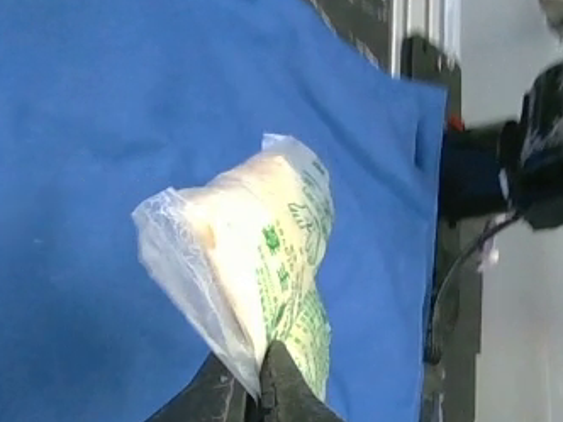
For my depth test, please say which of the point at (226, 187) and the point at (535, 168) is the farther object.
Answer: the point at (535, 168)
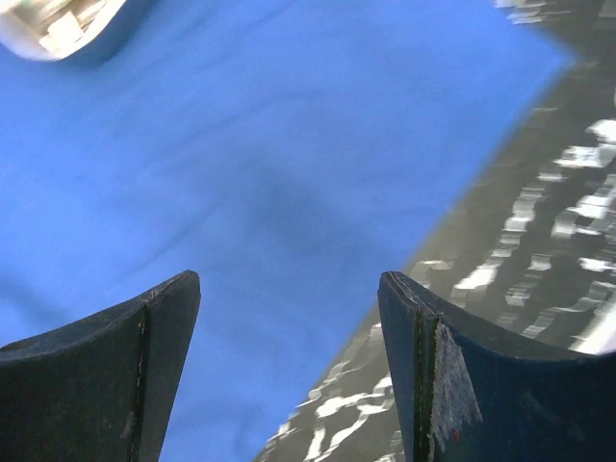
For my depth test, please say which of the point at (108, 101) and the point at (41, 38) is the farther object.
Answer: the point at (108, 101)
